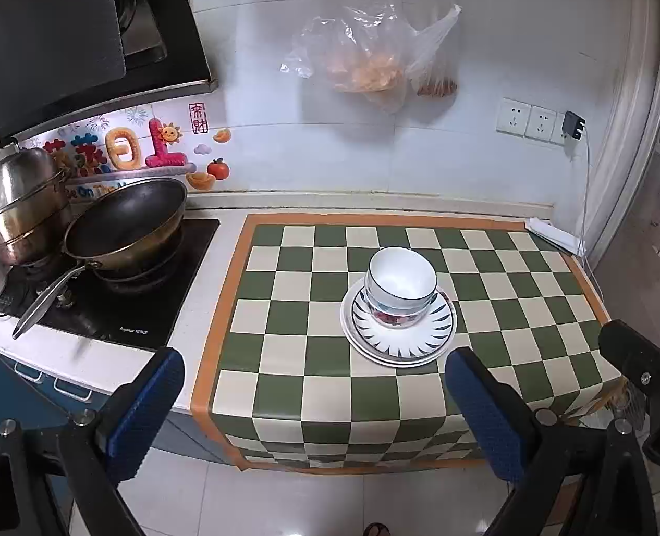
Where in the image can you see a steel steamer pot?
(21, 204)

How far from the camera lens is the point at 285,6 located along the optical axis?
1.616 feet

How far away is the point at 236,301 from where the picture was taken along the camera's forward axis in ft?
1.947

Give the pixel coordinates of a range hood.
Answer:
(50,32)

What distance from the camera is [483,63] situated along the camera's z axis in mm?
555

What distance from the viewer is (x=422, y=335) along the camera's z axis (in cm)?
51.8

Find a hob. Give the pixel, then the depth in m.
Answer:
(144, 313), 0.565 m

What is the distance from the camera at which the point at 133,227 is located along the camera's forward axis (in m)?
0.686

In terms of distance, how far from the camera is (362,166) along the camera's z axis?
2.536 ft

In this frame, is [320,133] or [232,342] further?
[320,133]

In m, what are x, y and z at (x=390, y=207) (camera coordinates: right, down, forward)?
(0.162, -0.159, 0.828)

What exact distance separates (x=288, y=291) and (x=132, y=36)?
0.631 meters

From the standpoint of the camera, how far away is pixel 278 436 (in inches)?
18.99

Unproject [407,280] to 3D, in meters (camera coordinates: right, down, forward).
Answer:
(0.118, 0.020, 0.479)

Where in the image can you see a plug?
[574,126]

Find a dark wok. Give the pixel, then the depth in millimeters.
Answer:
(128,225), 684 millimeters

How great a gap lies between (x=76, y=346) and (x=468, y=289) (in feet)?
2.733

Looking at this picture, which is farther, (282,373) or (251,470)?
(251,470)

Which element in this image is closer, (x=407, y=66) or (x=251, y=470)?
(x=407, y=66)

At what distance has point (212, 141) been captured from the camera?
0.721m

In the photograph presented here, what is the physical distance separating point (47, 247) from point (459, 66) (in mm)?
1098

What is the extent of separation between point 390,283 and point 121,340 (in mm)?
511

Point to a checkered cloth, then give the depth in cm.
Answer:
(310, 402), 46.6 cm
